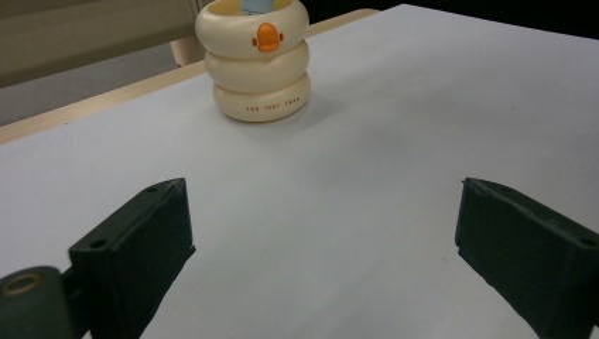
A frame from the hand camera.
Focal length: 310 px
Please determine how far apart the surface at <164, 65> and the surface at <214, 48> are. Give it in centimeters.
Just about 174.9 cm.
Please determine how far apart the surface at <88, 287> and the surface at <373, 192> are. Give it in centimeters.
Just about 20.1 cm.
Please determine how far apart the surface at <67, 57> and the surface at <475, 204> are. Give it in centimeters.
Just about 174.2 cm.
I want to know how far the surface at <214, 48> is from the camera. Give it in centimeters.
Somewhere near 26.3 cm.
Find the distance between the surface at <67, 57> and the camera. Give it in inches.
Roughly 53.2 in.
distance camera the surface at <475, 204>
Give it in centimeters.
Maybe 8.7 cm.
